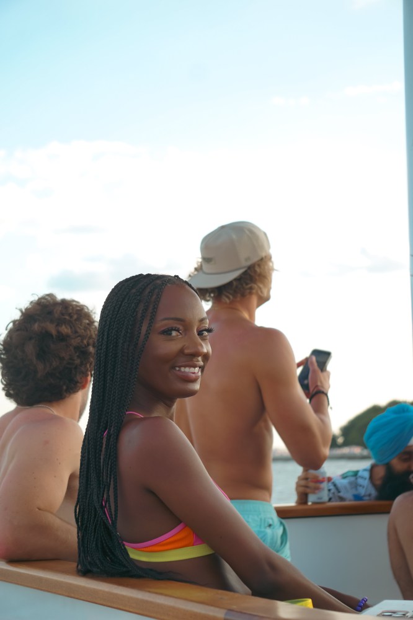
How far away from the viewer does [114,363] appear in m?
1.64

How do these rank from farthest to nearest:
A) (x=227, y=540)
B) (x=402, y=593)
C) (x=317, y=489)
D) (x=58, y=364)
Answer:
(x=317, y=489), (x=402, y=593), (x=58, y=364), (x=227, y=540)

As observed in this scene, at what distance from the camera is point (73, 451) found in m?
2.02

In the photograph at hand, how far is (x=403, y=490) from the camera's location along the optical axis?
133 inches

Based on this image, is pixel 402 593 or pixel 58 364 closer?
pixel 58 364

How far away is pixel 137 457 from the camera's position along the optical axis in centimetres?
146

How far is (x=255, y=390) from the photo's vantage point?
2.50 m

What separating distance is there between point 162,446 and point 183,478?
7 cm

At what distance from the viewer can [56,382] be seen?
2.27 metres

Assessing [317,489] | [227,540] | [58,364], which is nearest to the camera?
[227,540]

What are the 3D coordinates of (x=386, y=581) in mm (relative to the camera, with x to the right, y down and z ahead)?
(753, 1141, 3320)

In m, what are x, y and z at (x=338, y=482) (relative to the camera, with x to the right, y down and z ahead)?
(0.59, 0.77, 3.54)

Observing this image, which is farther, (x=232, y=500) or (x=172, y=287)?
(x=232, y=500)

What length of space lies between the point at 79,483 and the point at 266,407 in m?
0.93

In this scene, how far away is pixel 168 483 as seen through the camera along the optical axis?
56.2 inches

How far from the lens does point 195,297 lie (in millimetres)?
1706

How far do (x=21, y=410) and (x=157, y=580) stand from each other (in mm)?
1030

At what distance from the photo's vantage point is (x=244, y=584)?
1.54 m

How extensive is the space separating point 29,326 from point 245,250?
818mm

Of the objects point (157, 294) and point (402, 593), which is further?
point (402, 593)

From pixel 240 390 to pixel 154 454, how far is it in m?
1.07

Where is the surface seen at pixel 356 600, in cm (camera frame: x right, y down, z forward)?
(33, 65, 177)

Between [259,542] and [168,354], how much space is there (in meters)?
0.41
